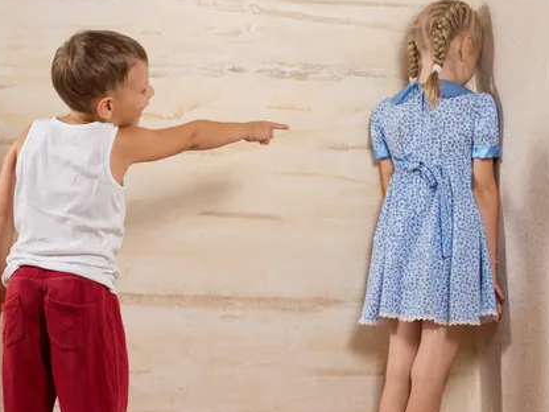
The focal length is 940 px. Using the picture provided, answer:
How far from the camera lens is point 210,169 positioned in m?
2.24

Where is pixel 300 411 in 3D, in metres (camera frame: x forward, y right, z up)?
(2.22, 0.06, -0.48)

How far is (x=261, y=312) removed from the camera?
2.22m

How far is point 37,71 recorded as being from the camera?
87.8 inches

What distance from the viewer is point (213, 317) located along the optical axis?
2.22 metres

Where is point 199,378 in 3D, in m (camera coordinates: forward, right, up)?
(2.21, -0.17, -0.40)

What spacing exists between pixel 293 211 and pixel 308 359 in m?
0.35

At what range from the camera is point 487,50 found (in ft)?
7.12

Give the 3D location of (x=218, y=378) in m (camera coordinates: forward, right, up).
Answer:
(2.21, -0.13, -0.40)

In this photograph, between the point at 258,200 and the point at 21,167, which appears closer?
the point at 21,167

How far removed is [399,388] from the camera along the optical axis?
208 centimetres

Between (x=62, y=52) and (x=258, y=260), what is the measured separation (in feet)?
2.37

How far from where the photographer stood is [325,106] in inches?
88.7

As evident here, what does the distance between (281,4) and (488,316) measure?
2.88 ft

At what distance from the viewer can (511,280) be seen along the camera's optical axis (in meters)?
2.02

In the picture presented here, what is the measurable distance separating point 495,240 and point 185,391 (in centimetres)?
79

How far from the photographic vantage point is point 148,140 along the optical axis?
1773mm

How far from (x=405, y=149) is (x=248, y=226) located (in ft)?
1.35

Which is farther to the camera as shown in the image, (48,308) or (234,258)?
(234,258)

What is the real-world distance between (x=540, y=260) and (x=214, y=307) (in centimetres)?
77
